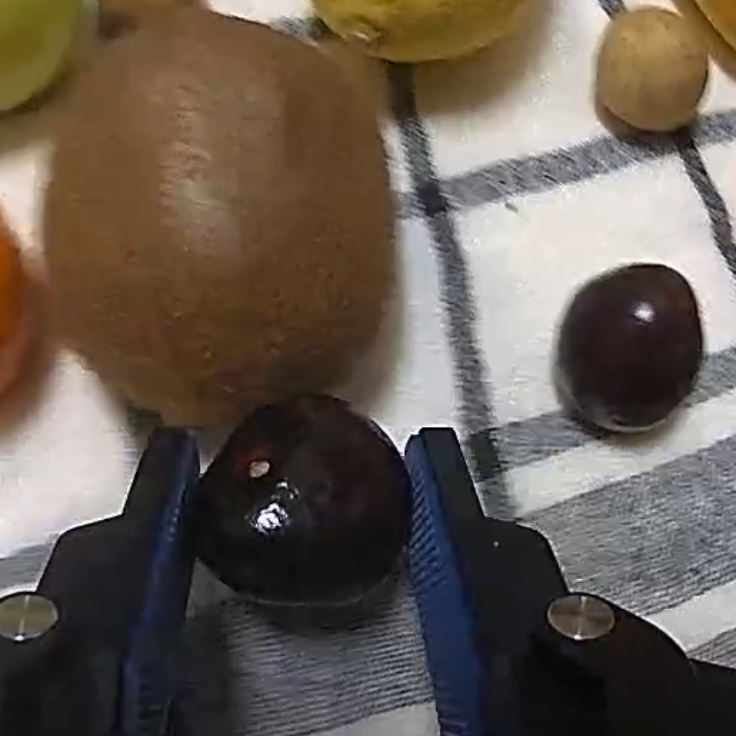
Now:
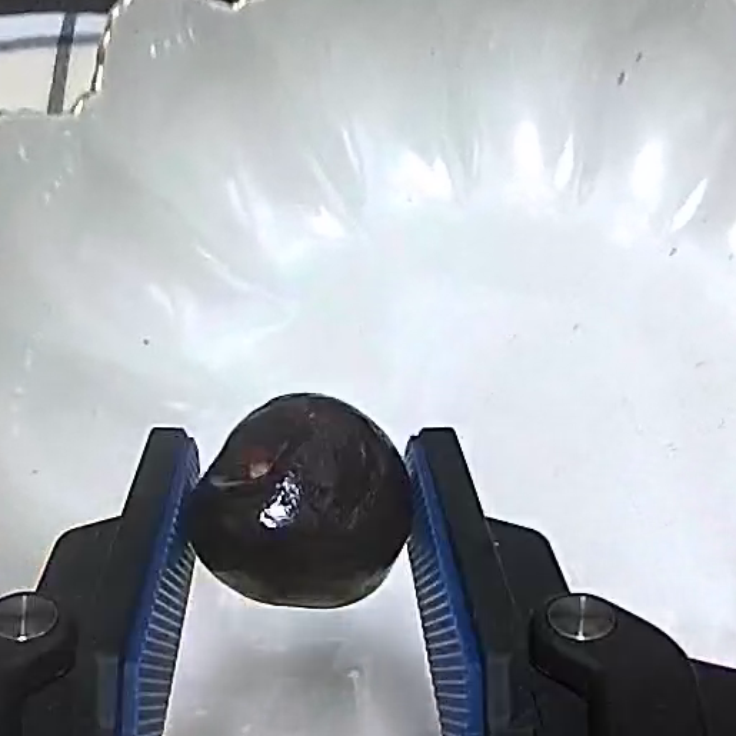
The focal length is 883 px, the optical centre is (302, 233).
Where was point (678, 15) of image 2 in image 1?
out of view
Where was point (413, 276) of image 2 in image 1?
out of view
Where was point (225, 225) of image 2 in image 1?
out of view
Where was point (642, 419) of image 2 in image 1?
out of view
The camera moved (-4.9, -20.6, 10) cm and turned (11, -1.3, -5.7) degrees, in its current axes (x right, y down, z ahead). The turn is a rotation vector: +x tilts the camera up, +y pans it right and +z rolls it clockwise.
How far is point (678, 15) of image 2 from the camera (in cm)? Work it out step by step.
Same point in image 1: out of view, so can't triangulate
Estimated depth: about 26.3 cm
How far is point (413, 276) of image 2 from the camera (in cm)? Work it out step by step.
Same point in image 1: out of view, so can't triangulate
Estimated depth: about 25.6 cm
